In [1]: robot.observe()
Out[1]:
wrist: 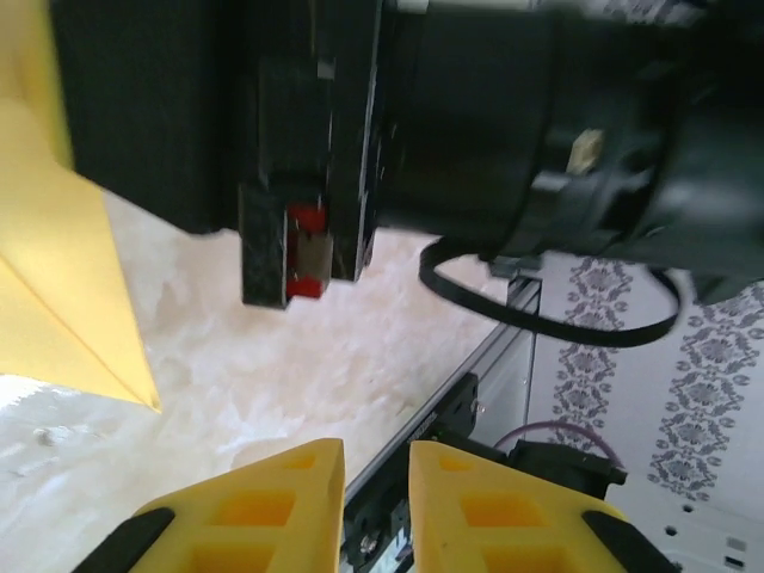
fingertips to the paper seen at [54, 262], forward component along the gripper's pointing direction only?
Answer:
60 mm
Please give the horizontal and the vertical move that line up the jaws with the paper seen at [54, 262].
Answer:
98 mm to the left / 18 mm up
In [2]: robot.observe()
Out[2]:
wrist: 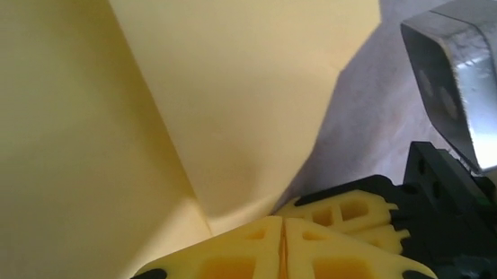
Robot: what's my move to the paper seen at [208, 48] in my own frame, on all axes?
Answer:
20 mm to the left / 45 mm up / 18 mm forward
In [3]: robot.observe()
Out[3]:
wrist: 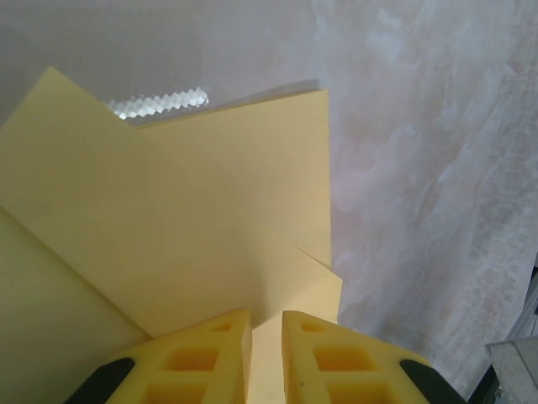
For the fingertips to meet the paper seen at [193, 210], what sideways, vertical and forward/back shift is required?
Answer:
16 mm to the left / 38 mm up / 4 mm back
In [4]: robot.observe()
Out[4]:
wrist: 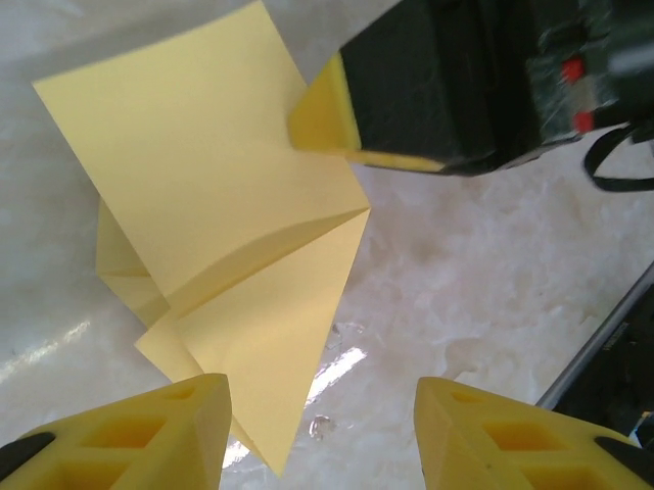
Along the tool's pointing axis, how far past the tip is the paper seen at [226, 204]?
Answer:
77 mm
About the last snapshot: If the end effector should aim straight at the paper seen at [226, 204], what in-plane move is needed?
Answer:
38 mm to the left / 19 mm up
